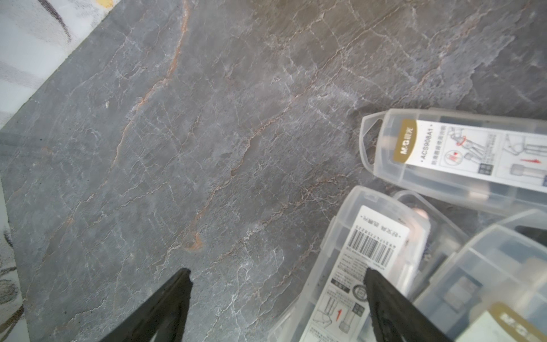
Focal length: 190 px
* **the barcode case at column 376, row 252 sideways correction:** 0.048 m to the right
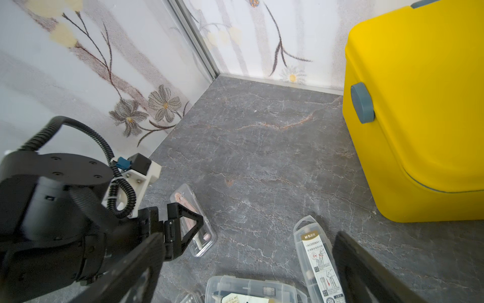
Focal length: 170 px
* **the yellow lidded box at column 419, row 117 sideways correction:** 0.146 m to the right
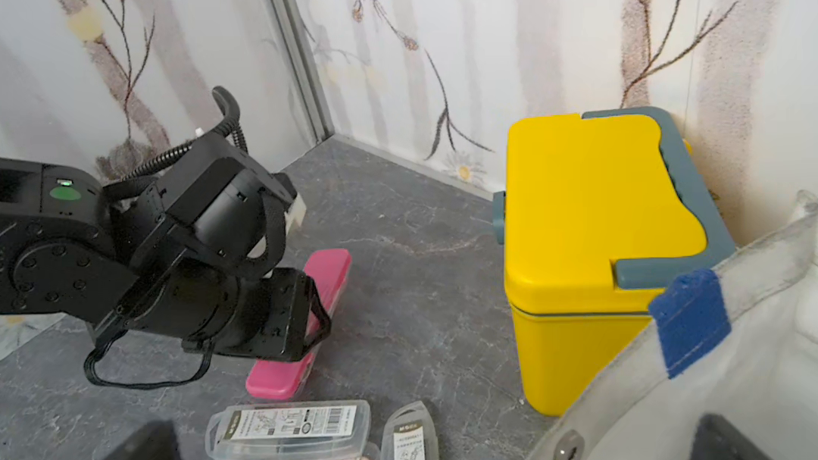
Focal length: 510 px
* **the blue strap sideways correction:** 0.110 m to the right
